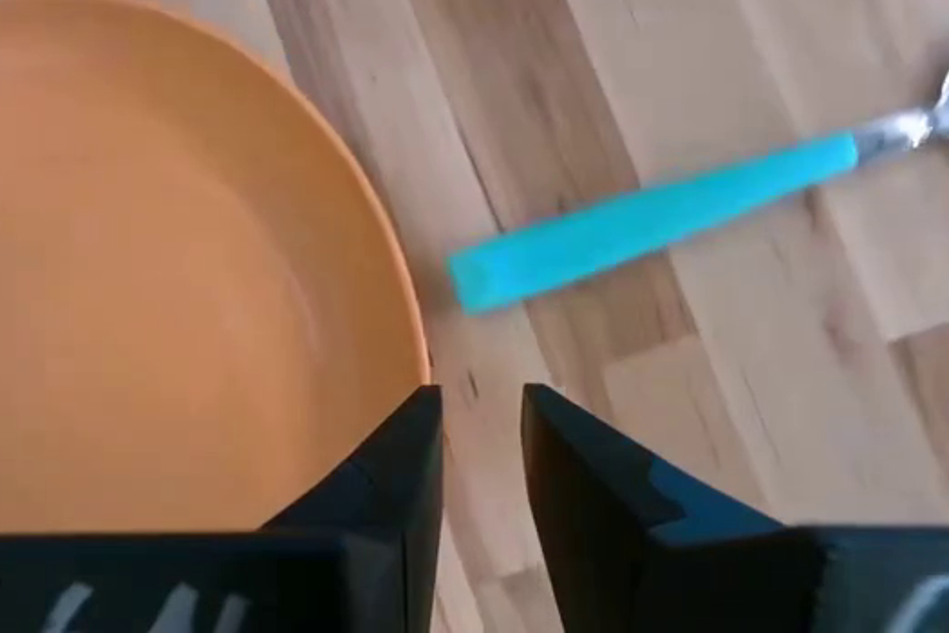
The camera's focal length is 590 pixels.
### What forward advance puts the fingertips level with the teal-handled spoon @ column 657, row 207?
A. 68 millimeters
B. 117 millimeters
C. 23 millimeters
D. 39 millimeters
A

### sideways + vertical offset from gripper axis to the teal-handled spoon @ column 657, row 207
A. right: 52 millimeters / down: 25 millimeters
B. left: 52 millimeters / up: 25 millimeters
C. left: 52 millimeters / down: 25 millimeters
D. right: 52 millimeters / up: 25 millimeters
D

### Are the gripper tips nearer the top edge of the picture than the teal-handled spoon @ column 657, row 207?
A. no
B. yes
A

